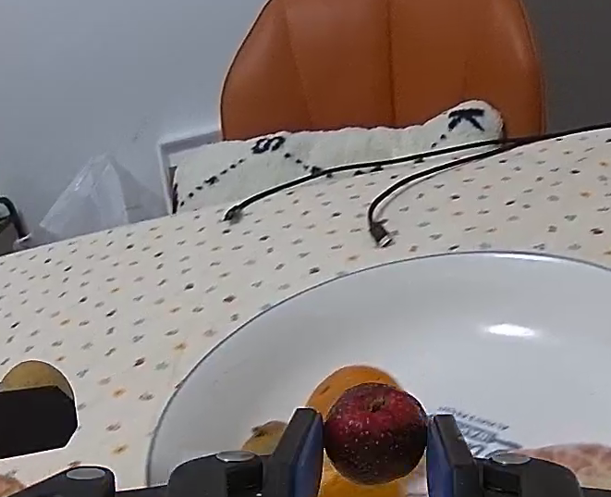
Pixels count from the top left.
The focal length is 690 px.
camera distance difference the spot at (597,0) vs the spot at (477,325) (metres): 1.30
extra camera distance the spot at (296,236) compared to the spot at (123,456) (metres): 0.19
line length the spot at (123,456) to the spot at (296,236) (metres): 0.23
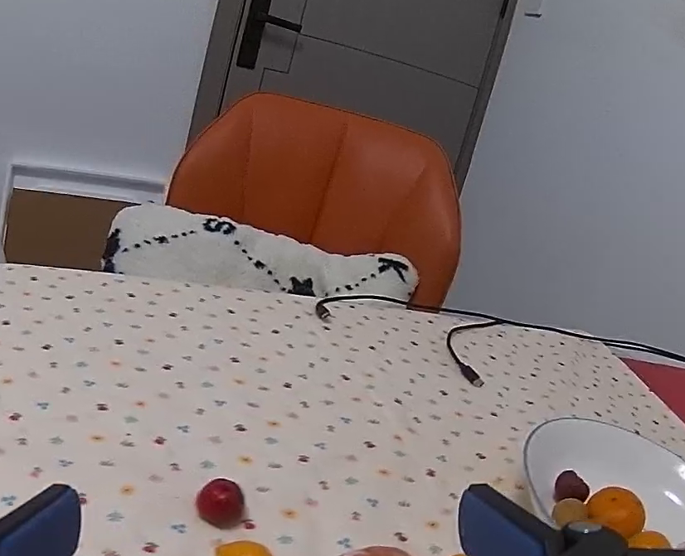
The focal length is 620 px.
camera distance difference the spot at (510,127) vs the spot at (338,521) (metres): 1.50
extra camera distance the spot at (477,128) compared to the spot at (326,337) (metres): 1.42
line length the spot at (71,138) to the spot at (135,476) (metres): 1.54
